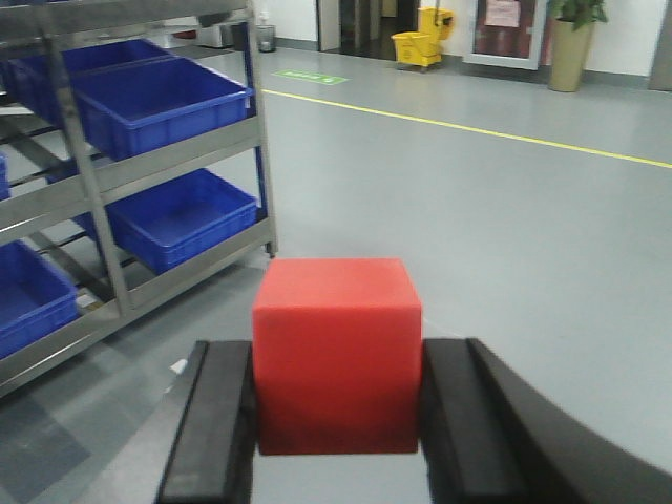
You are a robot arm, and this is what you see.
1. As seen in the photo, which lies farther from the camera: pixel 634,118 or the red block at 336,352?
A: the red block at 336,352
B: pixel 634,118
B
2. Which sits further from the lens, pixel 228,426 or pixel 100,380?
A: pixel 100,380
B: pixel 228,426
A
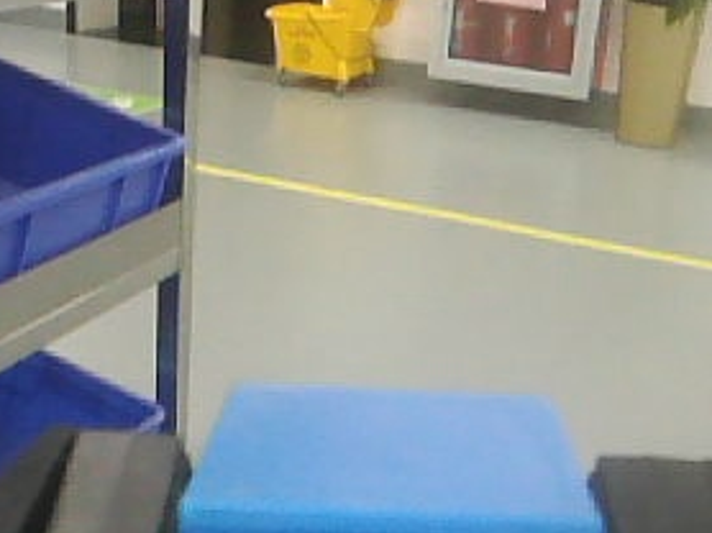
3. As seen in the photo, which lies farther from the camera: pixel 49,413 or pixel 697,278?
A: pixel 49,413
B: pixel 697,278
B
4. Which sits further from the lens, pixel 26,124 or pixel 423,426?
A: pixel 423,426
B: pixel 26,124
B
